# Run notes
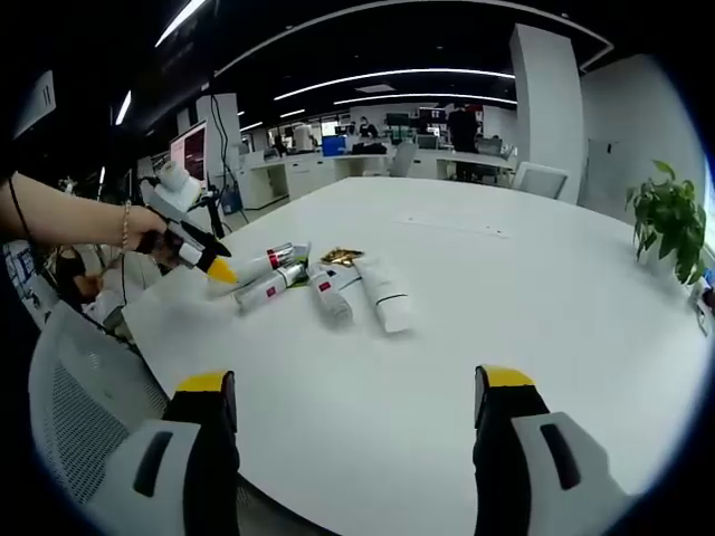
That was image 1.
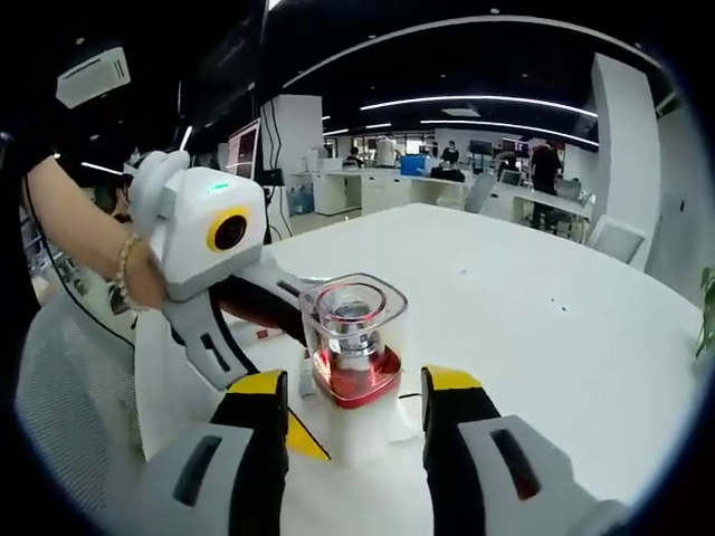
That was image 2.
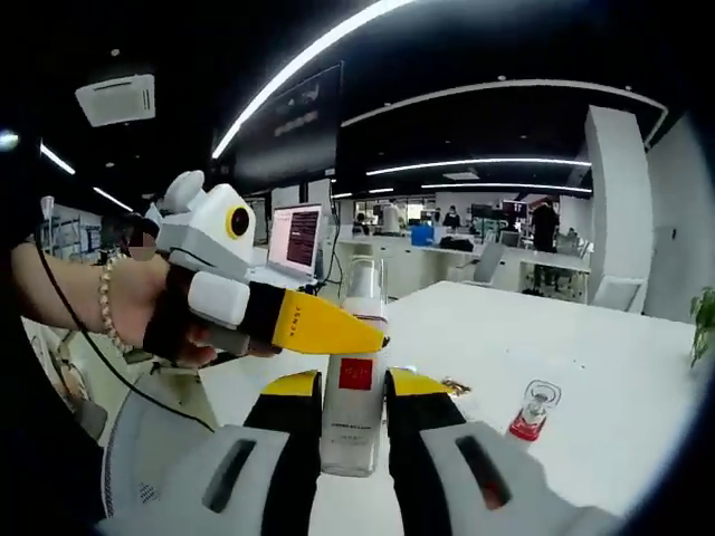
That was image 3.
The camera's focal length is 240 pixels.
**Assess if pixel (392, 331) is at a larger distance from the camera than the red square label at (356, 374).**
yes

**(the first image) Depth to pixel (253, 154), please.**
It's about 3216 mm away.

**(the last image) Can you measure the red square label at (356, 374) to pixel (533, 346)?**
Approximately 638 mm.

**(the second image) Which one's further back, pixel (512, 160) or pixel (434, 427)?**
Pixel (512, 160) is more distant.

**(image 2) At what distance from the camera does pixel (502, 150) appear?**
It's about 3758 mm away.

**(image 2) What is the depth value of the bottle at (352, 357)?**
I'd say 91 mm.

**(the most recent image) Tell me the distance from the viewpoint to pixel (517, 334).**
The camera is 565 mm from pixel (517, 334).

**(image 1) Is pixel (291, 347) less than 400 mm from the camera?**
yes

